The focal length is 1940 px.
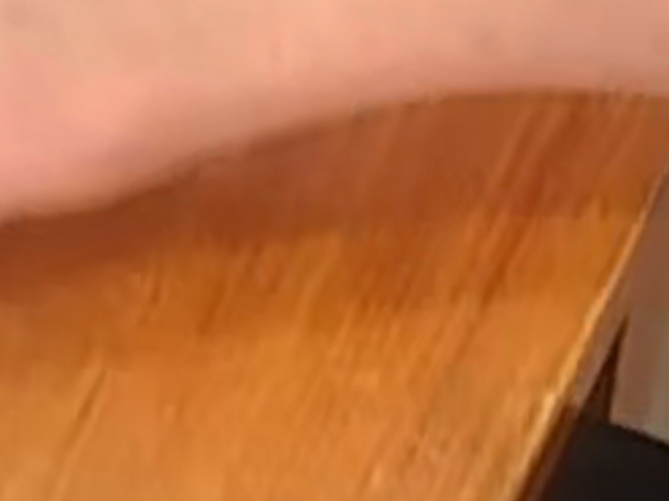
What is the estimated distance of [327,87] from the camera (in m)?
0.366

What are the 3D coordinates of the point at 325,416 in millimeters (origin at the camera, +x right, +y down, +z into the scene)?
(-2, 35, 403)

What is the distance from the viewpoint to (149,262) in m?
0.427

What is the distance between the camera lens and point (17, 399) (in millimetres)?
408

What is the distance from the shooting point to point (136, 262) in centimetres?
42.7

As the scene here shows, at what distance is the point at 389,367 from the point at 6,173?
9.3 cm

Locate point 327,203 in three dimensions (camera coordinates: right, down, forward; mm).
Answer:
(-2, -10, 434)

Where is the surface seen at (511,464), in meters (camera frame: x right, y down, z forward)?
(0.036, 0.044, 0.394)

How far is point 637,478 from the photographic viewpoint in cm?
53.0

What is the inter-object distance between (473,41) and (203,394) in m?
0.098

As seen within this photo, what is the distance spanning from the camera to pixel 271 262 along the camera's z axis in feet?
1.407

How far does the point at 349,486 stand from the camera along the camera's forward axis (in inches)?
15.51

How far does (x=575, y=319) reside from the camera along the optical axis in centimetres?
41.1

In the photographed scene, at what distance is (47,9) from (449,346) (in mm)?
115

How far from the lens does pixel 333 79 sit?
36.5cm
